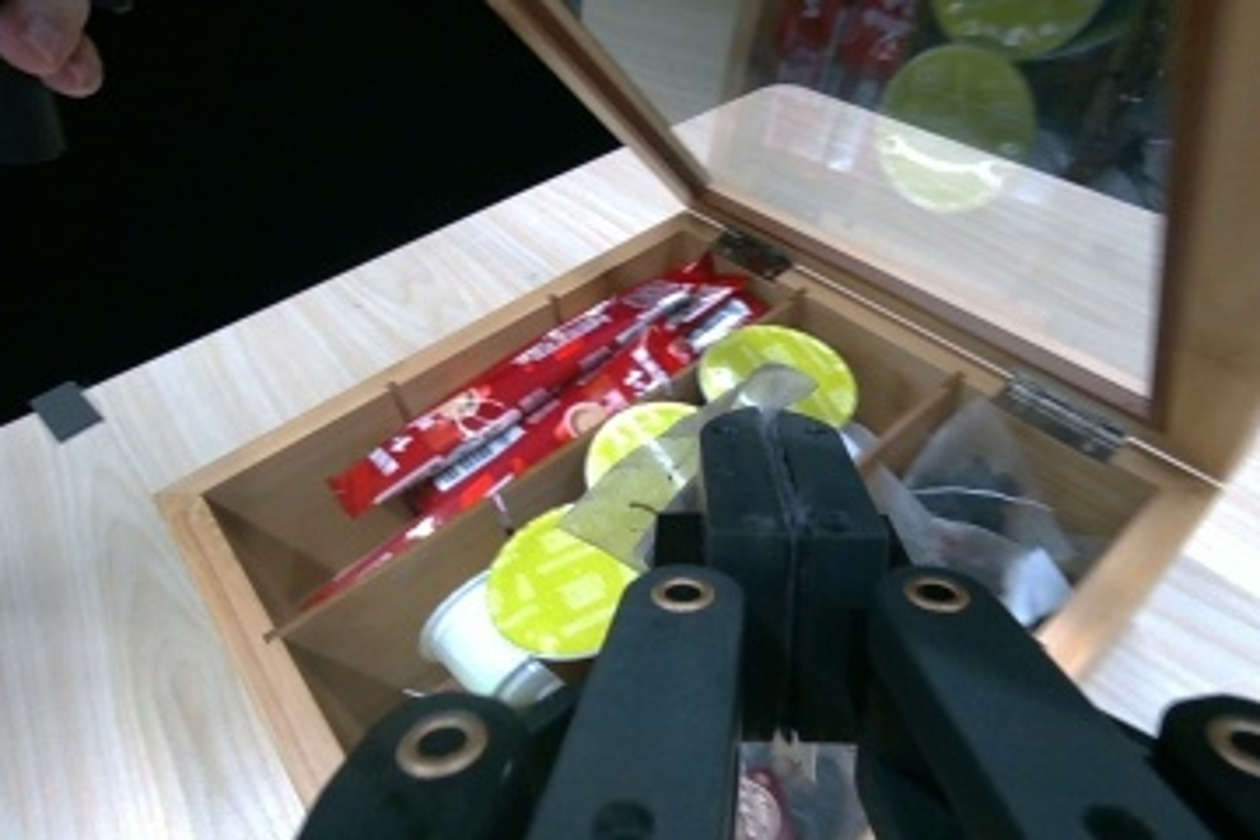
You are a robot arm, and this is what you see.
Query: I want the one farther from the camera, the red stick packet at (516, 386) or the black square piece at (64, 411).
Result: the black square piece
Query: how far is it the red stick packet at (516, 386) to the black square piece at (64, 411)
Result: 0.292 metres
